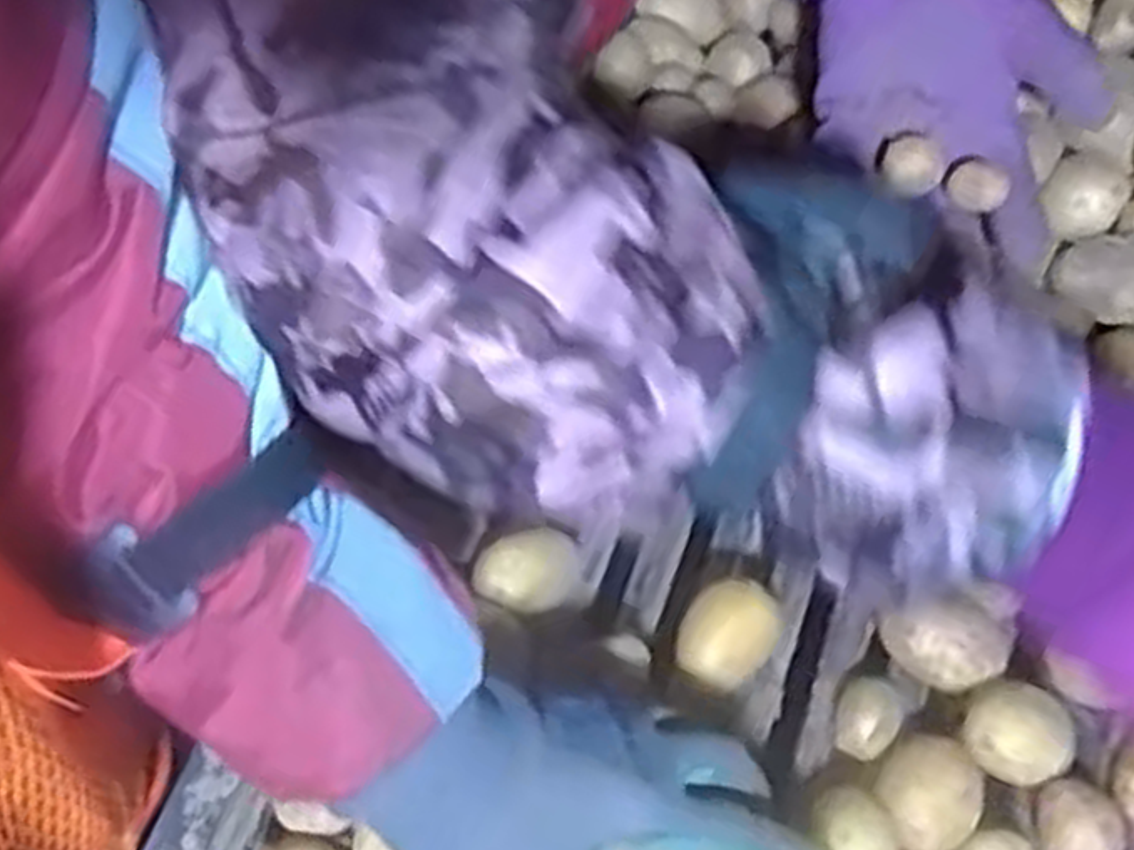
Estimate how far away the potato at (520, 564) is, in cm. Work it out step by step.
Edges: (471, 569), (583, 569)
Physical span ≈ 4.7 cm
Span in pixels = 583 − 471 = 112 px
Focal length ≈ 1330 px
Distance = focal length × physical span / span in pixels = 1330 × 4.7 / 112 = 55.8 cm
